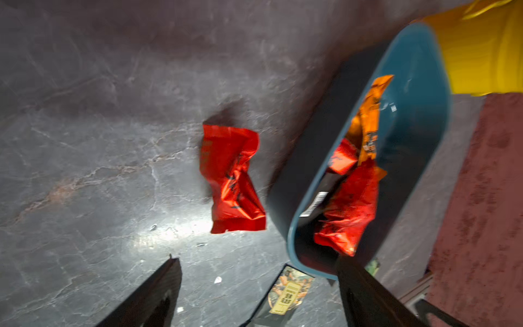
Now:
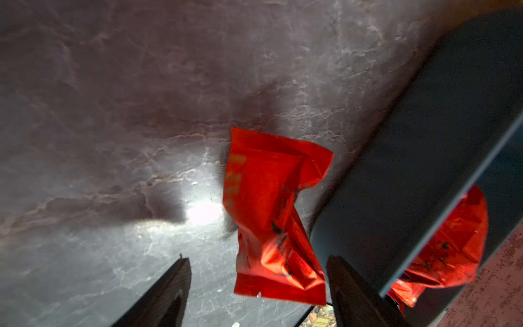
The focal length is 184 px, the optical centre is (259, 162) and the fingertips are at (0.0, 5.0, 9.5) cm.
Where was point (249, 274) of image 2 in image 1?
[220, 219]
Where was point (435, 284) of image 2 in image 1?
[343, 219]
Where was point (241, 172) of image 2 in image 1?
[209, 150]
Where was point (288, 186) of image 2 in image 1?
[236, 154]
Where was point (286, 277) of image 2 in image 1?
[238, 209]
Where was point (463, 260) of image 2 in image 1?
[360, 203]
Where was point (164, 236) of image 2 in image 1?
[163, 197]
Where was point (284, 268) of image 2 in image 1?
[235, 202]
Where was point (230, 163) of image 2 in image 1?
[203, 145]
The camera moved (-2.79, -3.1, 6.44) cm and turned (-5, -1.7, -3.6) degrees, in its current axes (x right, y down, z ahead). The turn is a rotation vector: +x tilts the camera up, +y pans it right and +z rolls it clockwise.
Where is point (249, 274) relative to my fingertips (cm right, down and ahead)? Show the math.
In image 1: (220, 219)
Lens distortion: small
Corrected for the turn = (220, 219) rotated by (5, 1.7, 3.6) degrees = (224, 199)
Parallax in y = 199 - 274 = -75 px
Pixels from centre = 199 - 162 = 37 px
Depth = (focal length · move down - pixels from centre · move ahead) / parallax = (184 · (-3.1) - 37 · 6.44) / (-75) = (-570.4 - 238.28) / (-75) = -808.68 / (-75) = 10.8 cm
Right of the camera ≈ -0.6 cm
Down from the camera ≈ 6.2 cm
Offset = (right, down, depth) - fingertips = (-0.6, 6.2, 10.8) - (0.0, 5.0, 9.5) = (-0.6, 1.2, 1.3) cm
Between the fingers? maybe
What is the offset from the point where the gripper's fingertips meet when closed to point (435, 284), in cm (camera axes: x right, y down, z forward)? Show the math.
In image 1: (343, 219)
Lens distortion: small
Corrected for the turn = (343, 219) rotated by (5, 1.7, 3.6) degrees = (344, 208)
Parallax in x = 344 - 435 = -91 px
Pixels from centre = 344 - 259 = 85 px
Depth = (focal length · move right - pixels from centre · move ahead) / parallax = (184 · (-2.79) - 85 · 6.44) / (-91) = (-513.36 - 547.4) / (-91) = -1060.76 / (-91) = 11.7 cm
Right of the camera ≈ 11.3 cm
Down from the camera ≈ 7.4 cm
Offset = (right, down, depth) - fingertips = (11.3, 7.4, 11.7) - (0.0, 5.0, 9.5) = (11.3, 2.4, 2.2) cm
Between the fingers? no
